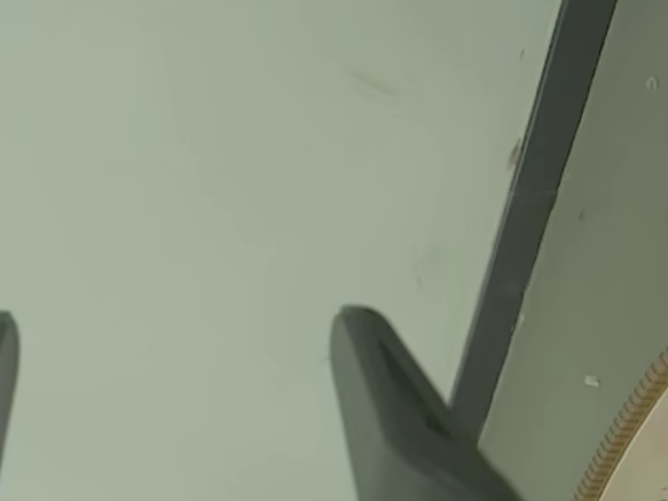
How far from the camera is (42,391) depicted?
0.667 meters

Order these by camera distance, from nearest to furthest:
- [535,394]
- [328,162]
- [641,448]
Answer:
[641,448] < [328,162] < [535,394]

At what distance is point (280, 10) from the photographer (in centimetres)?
56.5

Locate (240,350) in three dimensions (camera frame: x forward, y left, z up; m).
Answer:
(0.733, 0.084, -0.092)

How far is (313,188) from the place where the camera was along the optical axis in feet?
2.175

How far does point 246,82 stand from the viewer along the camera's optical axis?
58.6 cm

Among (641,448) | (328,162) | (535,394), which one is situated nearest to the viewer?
(641,448)

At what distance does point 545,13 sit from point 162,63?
29.2 cm

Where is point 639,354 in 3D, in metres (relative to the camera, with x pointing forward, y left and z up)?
(0.664, -0.225, -0.079)

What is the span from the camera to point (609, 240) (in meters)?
0.687

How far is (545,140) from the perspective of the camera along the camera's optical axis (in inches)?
28.32

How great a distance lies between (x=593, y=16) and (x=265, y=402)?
425 millimetres

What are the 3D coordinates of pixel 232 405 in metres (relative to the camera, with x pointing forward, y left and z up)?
(0.770, 0.096, -0.150)

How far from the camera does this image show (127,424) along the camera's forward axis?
0.733m

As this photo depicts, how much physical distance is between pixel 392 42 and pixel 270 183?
0.135 m

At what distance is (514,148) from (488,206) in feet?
0.180

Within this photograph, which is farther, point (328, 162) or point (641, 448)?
point (328, 162)

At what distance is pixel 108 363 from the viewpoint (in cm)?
68.2

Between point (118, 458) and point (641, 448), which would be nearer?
point (641, 448)

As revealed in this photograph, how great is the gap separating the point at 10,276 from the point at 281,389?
302 millimetres

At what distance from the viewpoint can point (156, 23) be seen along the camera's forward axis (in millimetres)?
533

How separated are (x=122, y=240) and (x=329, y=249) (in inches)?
7.24

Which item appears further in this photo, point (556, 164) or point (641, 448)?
point (556, 164)
